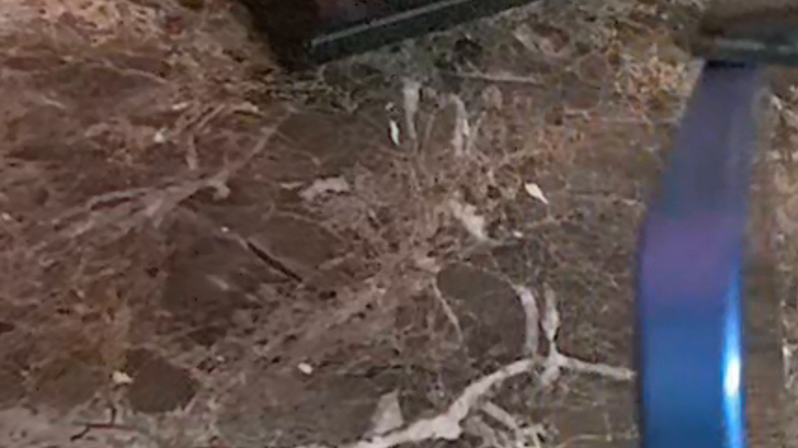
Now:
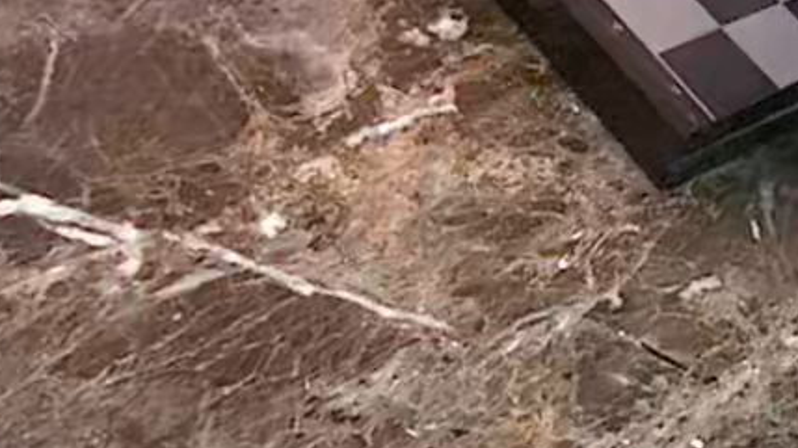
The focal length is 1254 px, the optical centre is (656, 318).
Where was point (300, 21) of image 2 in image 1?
out of view
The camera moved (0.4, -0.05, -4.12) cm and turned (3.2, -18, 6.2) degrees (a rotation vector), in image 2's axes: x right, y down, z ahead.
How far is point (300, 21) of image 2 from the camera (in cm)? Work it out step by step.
In image 1: out of view, so can't triangulate
Depth ≈ 43.3 cm
